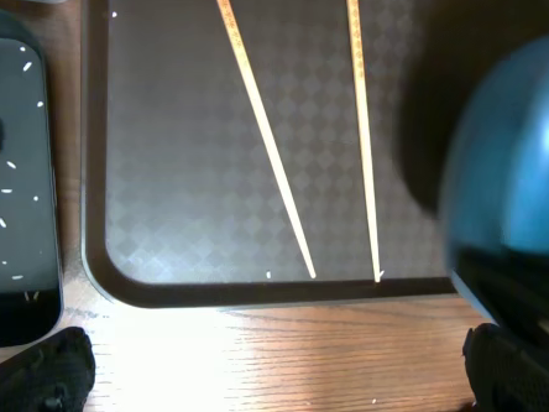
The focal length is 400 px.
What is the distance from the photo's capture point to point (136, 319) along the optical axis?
0.29 m

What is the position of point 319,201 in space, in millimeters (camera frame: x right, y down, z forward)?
(35, -4, 312)

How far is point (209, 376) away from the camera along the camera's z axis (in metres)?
0.32

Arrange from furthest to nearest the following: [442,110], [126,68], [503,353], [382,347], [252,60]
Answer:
[382,347]
[442,110]
[252,60]
[126,68]
[503,353]

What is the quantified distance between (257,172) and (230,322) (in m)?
0.12

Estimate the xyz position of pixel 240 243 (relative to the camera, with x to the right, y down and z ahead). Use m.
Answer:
(-0.025, 0.028, 0.301)

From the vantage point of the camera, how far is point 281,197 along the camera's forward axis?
0.991ft

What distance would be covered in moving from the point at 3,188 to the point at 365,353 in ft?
1.03

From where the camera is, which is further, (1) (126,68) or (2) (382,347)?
(2) (382,347)

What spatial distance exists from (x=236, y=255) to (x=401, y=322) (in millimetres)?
175

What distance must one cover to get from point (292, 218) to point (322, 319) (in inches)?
3.85

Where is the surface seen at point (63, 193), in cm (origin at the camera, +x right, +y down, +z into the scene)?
(-13.7, -0.8, 26.0)

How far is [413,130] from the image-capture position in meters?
0.32

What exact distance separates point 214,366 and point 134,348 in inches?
2.58

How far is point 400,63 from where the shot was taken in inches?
12.05

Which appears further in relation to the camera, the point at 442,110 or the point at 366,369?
the point at 366,369

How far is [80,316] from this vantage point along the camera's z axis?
0.927 feet

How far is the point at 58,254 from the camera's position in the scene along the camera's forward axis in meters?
0.26

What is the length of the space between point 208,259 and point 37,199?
11.8 centimetres

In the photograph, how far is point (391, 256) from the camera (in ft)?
1.13

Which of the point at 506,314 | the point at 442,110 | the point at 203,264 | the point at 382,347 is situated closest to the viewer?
the point at 506,314

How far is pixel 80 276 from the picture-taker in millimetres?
276

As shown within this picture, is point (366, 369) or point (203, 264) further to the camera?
point (366, 369)
